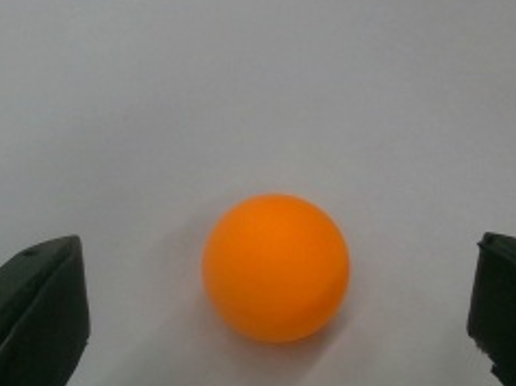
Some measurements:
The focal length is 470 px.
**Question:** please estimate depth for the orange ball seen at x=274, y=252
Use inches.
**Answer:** Maybe 4.5in.

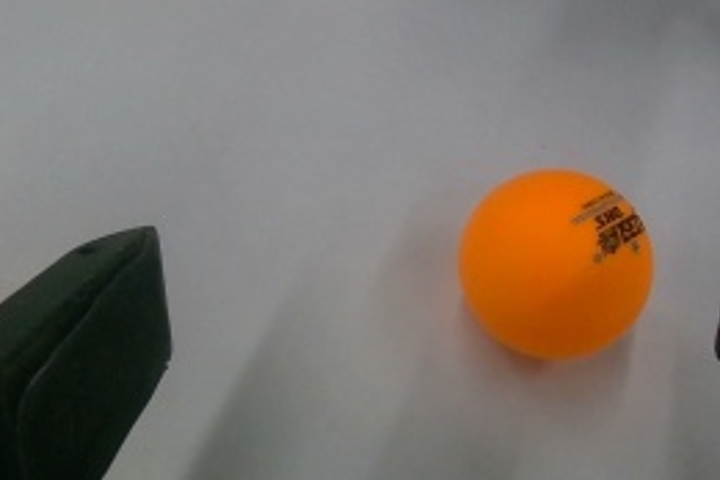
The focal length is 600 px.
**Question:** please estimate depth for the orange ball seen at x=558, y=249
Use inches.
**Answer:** Maybe 4.4in.

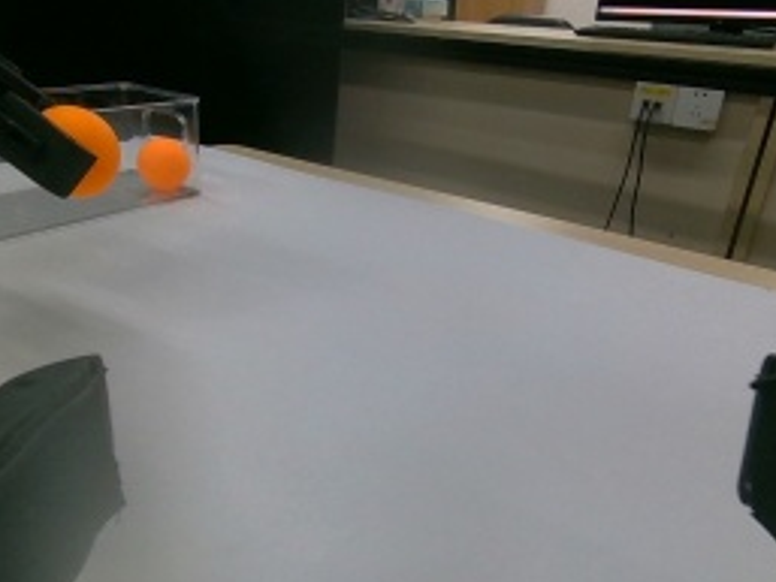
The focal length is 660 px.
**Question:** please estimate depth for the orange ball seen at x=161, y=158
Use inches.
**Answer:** Maybe 18.7in.

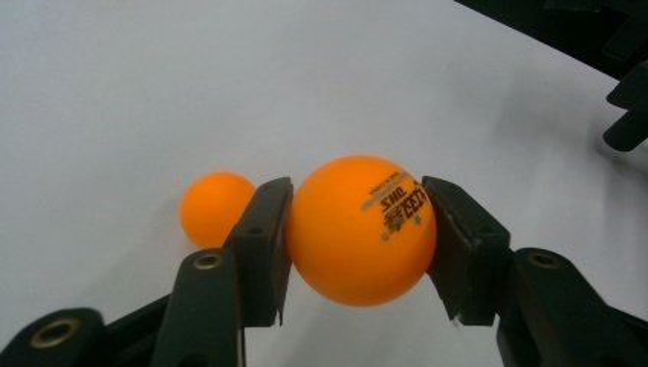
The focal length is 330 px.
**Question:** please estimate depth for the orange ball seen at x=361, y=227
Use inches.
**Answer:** Maybe 2.5in.

